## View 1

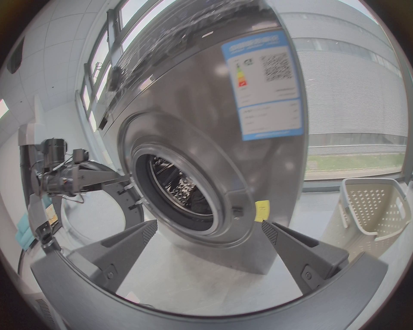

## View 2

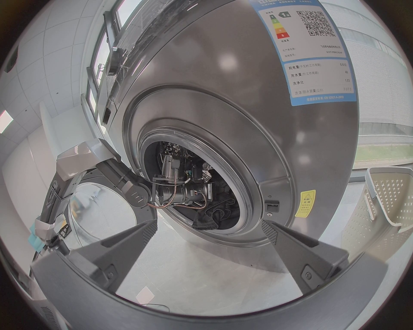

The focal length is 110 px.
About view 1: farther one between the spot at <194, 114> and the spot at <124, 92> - the spot at <124, 92>
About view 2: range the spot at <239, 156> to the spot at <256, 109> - 0.060 meters
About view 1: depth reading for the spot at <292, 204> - 0.133 meters
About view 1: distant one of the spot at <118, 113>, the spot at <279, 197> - the spot at <118, 113>
